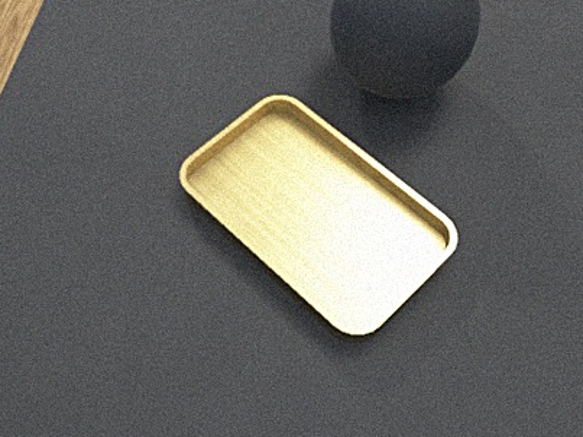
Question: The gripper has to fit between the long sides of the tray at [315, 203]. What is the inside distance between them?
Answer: 6 centimetres

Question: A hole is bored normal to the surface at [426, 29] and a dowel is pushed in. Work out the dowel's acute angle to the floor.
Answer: 40 deg

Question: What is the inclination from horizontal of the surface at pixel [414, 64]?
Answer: 76 deg

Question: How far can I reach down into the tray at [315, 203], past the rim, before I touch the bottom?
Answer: 1 centimetre

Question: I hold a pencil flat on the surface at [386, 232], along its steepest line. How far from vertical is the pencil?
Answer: 90 deg

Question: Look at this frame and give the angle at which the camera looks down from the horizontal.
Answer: 60 deg

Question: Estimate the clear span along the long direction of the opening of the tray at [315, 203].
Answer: 11 centimetres

